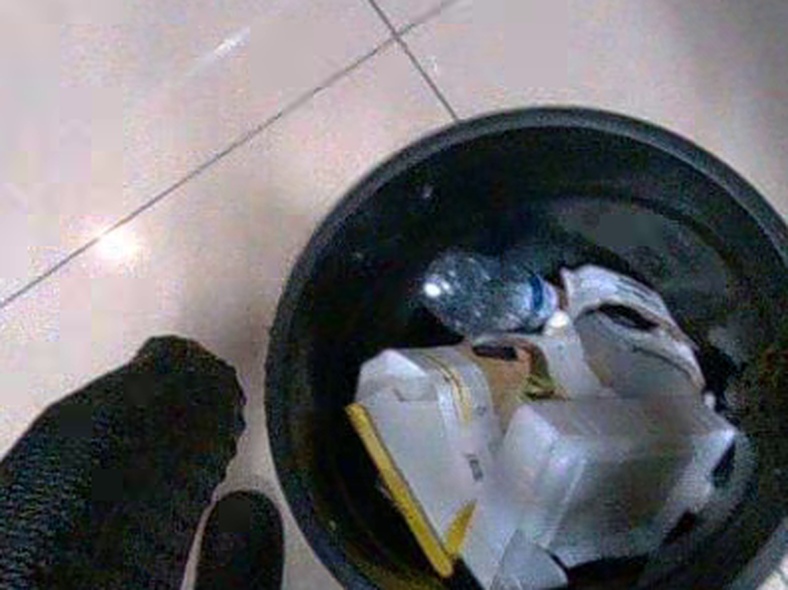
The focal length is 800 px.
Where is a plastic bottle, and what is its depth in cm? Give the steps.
Location: (477, 295)
Opposite edges: (481, 333), (499, 258)
Size in the image = √((499 - 481)² + (333 - 258)²) = 77 px
Physical size ≈ 4.6 cm
Distance = focal length · physical size / size in the image = 800 · 4.6 / 77 = 47.8 cm
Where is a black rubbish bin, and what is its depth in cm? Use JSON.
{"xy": [556, 189], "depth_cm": 44.3}
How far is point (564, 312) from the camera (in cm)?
48.7
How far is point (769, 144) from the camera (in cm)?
59.7
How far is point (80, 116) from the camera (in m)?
0.721
